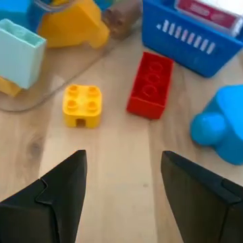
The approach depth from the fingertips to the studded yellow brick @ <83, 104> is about 7.8 cm.
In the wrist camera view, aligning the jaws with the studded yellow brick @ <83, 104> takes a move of 3.0 cm to the left and 0.8 cm up.
